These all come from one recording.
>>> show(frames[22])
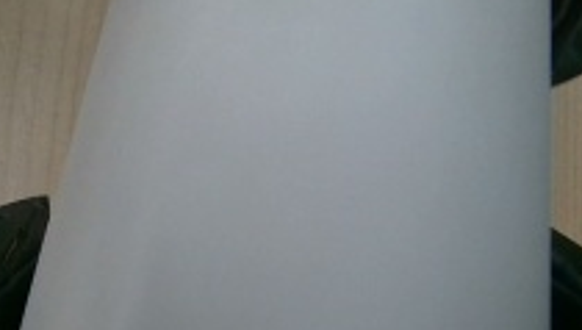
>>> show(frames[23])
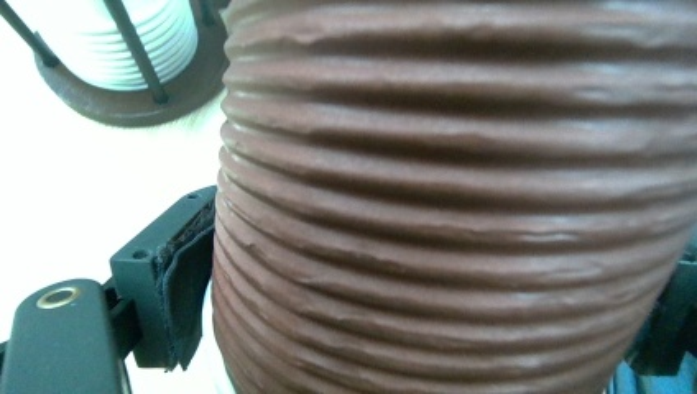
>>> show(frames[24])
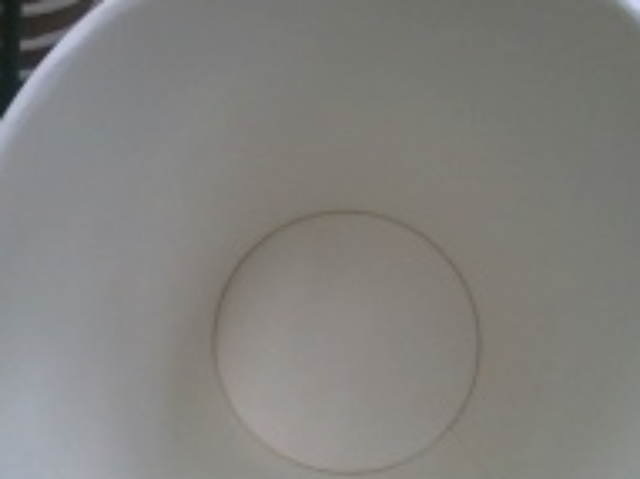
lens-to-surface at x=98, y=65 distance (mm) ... 78
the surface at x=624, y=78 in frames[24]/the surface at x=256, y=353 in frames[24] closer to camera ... surface at x=624, y=78 in frames[24]
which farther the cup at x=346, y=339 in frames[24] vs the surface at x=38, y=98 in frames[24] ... cup at x=346, y=339 in frames[24]
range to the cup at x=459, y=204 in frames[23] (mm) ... 46
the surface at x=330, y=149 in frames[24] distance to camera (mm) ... 107
